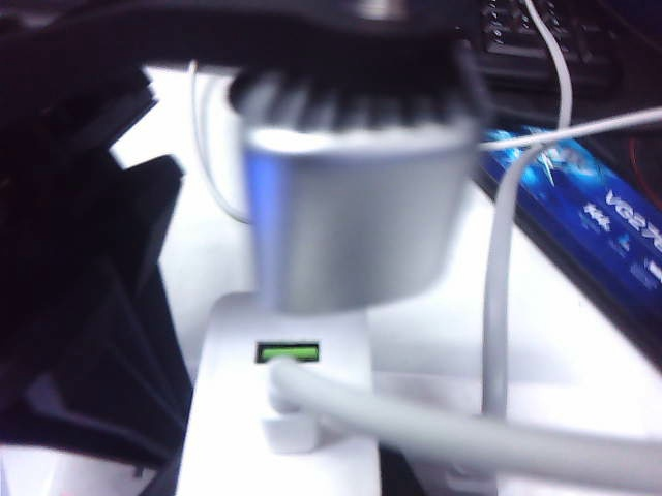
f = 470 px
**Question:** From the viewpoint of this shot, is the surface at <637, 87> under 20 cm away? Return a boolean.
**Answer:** false

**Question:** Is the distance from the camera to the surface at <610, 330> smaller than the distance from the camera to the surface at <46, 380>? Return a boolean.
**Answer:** false

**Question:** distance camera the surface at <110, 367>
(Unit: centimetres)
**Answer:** around 11.0 cm

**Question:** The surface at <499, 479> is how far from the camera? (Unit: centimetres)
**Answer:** around 15.2 cm

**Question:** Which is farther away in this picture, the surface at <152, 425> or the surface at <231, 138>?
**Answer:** the surface at <231, 138>

